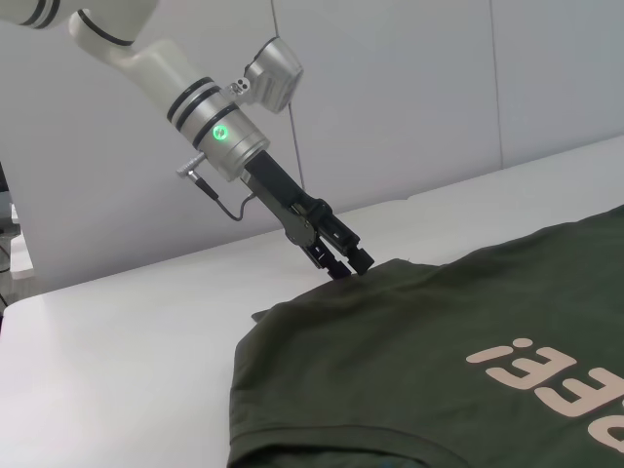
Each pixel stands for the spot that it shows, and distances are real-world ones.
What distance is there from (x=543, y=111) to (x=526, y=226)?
1.497 feet

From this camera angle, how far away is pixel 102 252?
32.76 inches

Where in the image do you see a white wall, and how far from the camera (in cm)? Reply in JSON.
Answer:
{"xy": [409, 88], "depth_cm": 97.0}

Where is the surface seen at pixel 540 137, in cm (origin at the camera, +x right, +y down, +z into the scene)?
(40.8, -18.0, 108.9)

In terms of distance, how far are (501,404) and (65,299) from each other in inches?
21.97

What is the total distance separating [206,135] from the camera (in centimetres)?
56.8

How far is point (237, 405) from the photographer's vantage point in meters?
0.40

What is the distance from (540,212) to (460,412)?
0.47 m

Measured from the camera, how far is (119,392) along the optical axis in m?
0.47

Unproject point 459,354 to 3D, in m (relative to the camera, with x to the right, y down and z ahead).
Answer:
(0.102, 0.085, 0.428)

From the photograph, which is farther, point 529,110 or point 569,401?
point 529,110

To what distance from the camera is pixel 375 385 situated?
403 mm

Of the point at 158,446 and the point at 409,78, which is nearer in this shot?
the point at 158,446

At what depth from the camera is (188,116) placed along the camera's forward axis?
568mm

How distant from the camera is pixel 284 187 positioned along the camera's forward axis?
0.58 m

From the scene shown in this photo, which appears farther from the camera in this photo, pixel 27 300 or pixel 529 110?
pixel 529 110

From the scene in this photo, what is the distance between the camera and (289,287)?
2.112 ft

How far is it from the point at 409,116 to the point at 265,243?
0.34 meters
